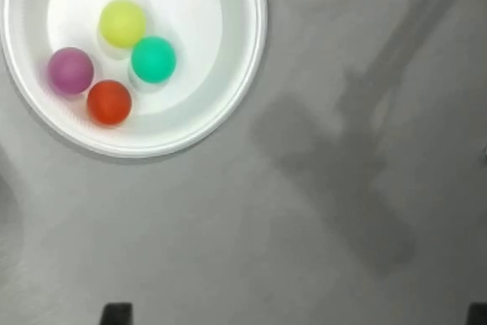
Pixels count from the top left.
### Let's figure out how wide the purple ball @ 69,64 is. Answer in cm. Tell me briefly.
Width-wise, the purple ball @ 69,64 comes in at 3.8 cm.

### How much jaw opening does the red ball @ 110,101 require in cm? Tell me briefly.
To fit around the red ball @ 110,101, the fingers should spread 3.8 cm.

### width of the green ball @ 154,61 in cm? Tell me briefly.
The breadth of the green ball @ 154,61 is about 3.8 cm.

